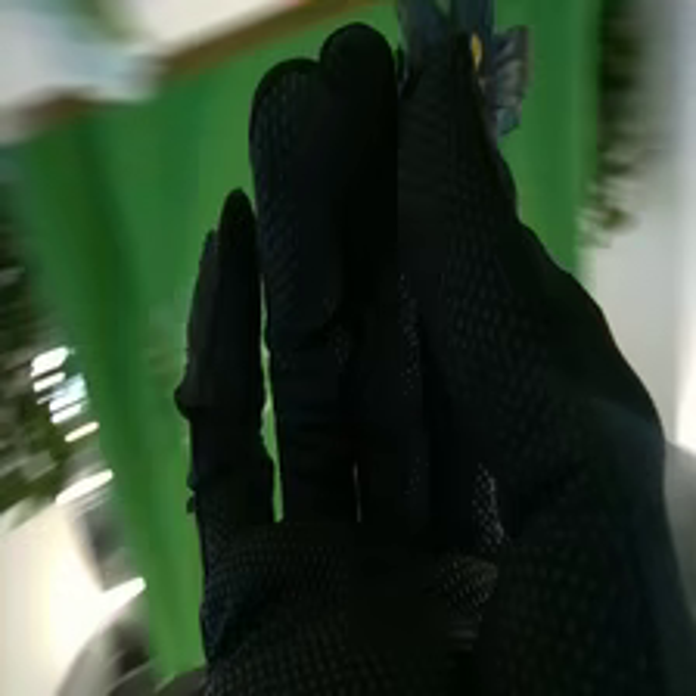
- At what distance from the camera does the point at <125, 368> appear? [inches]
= 51.5
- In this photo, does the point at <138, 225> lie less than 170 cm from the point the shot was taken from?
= Yes.
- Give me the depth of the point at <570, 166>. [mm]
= 1307
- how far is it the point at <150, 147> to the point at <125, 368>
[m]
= 0.478
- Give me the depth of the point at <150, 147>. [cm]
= 115.8
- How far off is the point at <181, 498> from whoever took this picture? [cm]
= 149.4
